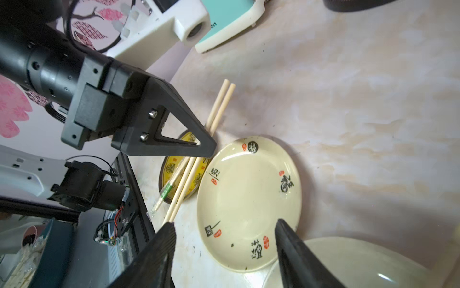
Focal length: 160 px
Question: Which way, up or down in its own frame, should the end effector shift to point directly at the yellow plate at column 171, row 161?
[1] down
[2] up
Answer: 1

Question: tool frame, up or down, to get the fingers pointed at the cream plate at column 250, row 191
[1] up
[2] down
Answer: 2

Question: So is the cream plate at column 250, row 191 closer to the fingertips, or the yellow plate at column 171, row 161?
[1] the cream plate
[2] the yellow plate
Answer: 1

